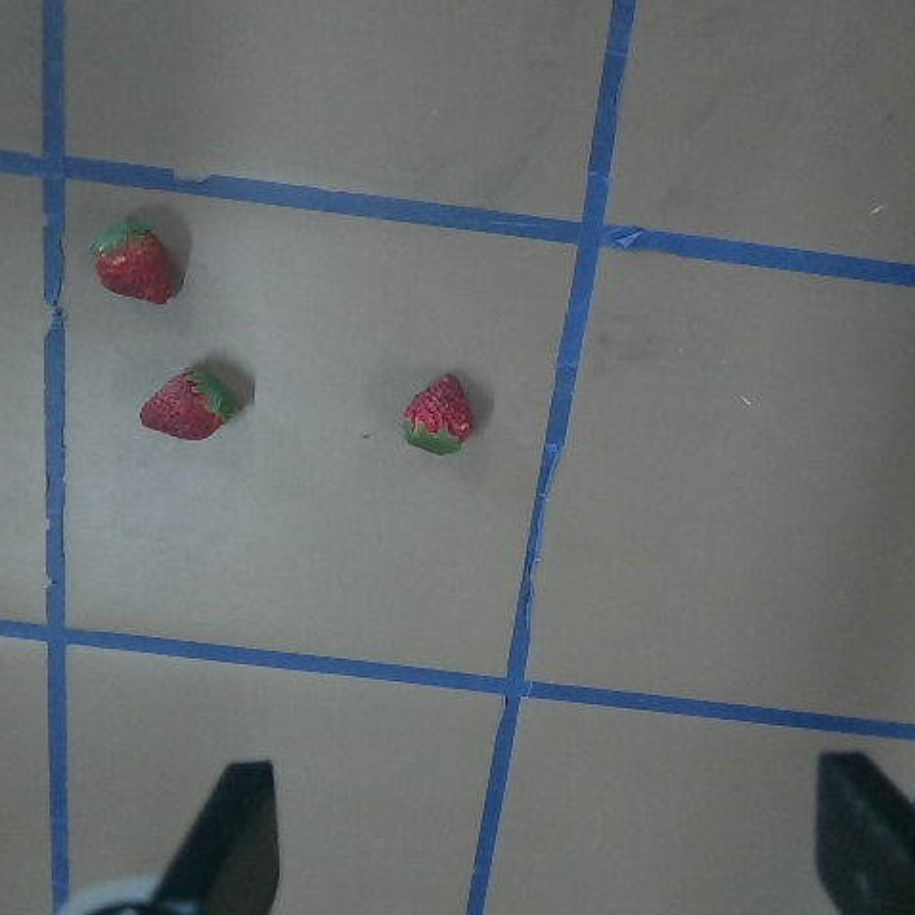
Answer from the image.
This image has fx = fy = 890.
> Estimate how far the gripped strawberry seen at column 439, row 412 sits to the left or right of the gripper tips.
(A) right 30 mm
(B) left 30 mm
(B) left 30 mm
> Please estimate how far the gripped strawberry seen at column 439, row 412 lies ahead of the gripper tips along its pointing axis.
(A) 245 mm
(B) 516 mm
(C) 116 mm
(A) 245 mm
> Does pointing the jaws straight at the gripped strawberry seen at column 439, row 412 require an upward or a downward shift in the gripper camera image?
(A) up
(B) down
(A) up
